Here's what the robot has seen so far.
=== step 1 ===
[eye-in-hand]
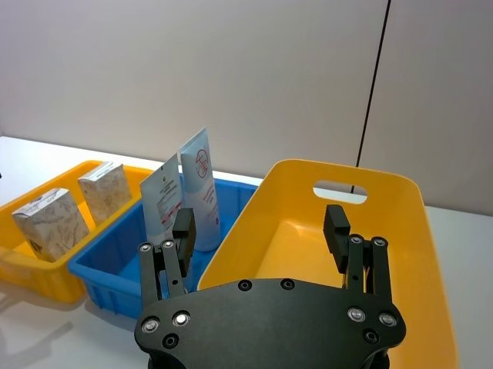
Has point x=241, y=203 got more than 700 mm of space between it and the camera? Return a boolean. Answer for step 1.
False

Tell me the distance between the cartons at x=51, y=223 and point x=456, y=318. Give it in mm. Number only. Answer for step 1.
518

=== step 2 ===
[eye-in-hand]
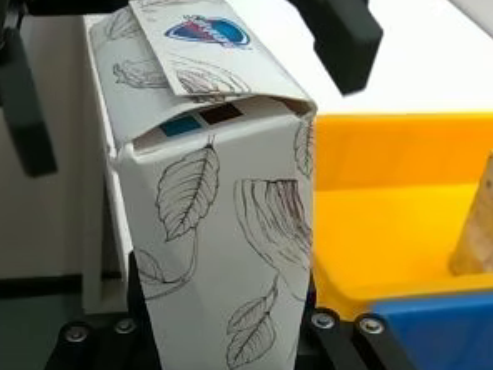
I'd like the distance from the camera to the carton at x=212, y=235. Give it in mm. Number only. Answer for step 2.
115

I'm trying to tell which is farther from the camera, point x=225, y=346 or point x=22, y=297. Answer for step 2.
point x=22, y=297

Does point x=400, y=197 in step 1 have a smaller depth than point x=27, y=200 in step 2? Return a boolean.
True

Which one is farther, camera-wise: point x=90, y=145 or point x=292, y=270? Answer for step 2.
point x=90, y=145

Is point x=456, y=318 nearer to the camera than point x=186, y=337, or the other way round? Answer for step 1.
point x=186, y=337

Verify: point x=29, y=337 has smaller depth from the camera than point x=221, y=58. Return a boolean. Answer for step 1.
True

